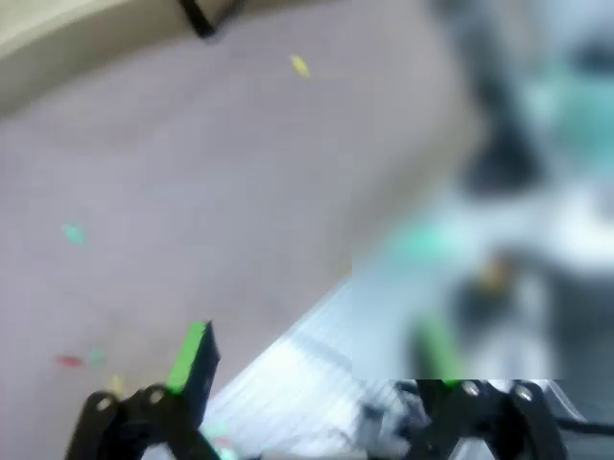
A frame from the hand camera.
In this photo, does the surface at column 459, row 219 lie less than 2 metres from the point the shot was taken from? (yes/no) Yes
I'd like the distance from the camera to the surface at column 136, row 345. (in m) Approx. 0.35 metres
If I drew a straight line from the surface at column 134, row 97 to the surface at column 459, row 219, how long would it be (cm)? Approx. 76 centimetres
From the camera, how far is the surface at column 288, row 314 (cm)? Approx. 47 centimetres
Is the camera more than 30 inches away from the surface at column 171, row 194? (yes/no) No
